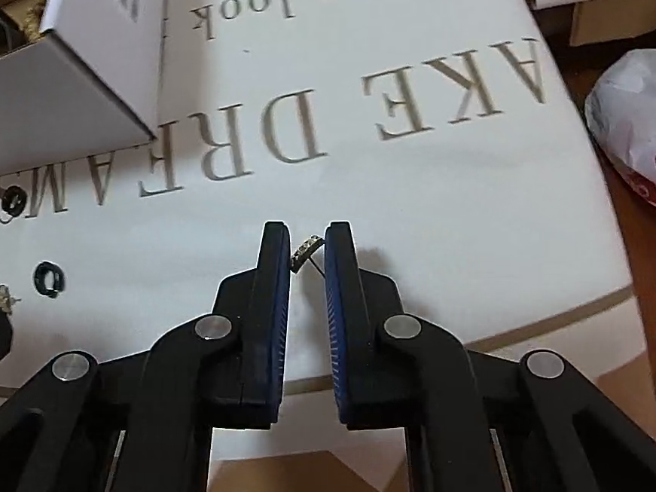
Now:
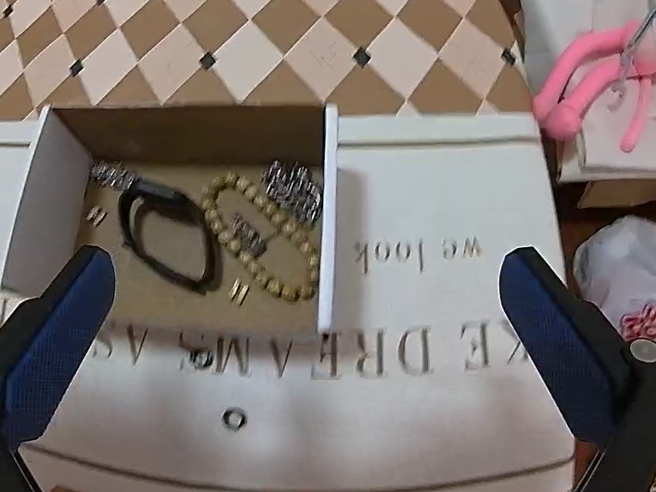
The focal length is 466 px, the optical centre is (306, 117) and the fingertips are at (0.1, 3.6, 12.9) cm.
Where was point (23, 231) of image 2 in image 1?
out of view
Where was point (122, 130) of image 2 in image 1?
out of view
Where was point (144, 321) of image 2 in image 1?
out of view
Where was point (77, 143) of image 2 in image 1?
out of view
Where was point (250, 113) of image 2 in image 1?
out of view
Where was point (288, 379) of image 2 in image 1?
[112, 204]
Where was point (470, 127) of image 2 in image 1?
out of view
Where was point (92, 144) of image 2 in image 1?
out of view
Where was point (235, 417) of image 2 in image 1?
[51, 276]
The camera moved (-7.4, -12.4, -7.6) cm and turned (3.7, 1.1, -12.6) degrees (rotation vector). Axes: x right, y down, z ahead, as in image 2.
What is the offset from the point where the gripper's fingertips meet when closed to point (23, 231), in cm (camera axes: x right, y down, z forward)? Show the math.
Match in image 1: out of view, so can't triangulate
Depth by eye ~ 22.5 cm
Right of the camera ~ -16.2 cm
Down from the camera ~ 6.5 cm
Offset = (right, down, depth) - fingertips = (-16.2, 6.5, 22.5) - (0.1, 3.6, 12.9) = (-16.3, 2.9, 9.6) cm
Would closing now pinch that exact spot? no
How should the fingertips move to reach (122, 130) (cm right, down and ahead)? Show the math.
Match in image 1: out of view, so can't triangulate
Depth by eye ~ 27.8 cm
Right of the camera ~ -11.6 cm
Down from the camera ~ 0.8 cm
Offset = (right, down, depth) - fingertips = (-11.6, 0.8, 27.8) - (0.1, 3.6, 12.9) = (-11.7, -2.8, 14.9) cm
Would closing now pinch that exact spot? no
